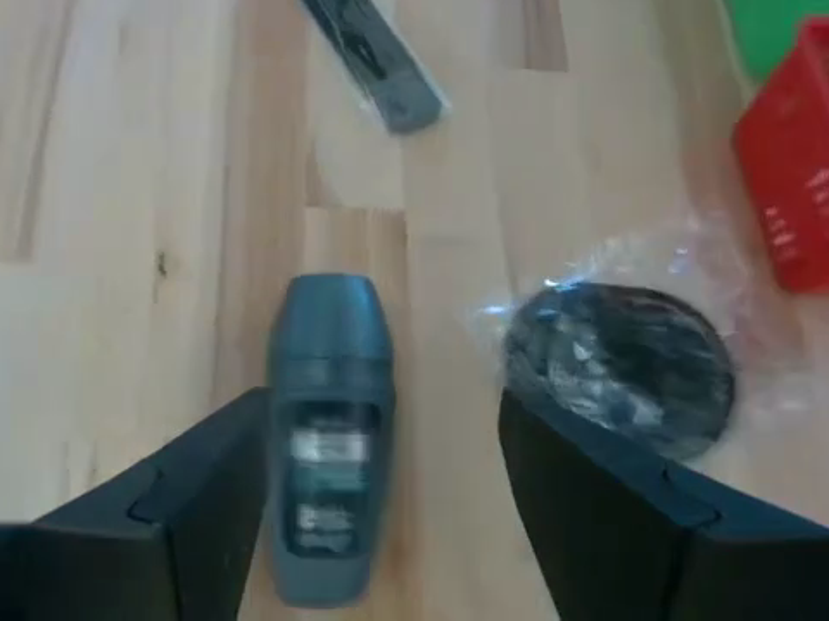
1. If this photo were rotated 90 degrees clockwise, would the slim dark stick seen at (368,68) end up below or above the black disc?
above
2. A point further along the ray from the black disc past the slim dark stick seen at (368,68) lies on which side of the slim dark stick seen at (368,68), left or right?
left
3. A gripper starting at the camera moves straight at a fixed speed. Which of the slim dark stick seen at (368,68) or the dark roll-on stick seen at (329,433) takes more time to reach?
the slim dark stick
